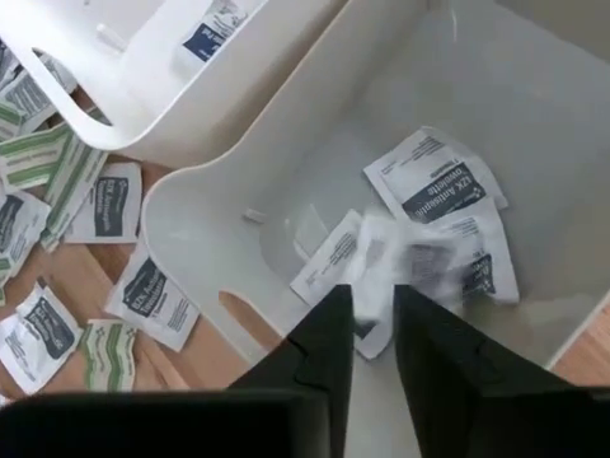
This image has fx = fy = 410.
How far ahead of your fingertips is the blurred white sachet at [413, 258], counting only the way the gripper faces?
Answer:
3.1 inches
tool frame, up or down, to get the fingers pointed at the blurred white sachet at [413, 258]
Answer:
down
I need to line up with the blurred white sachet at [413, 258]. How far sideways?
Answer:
right: 1.0 inches
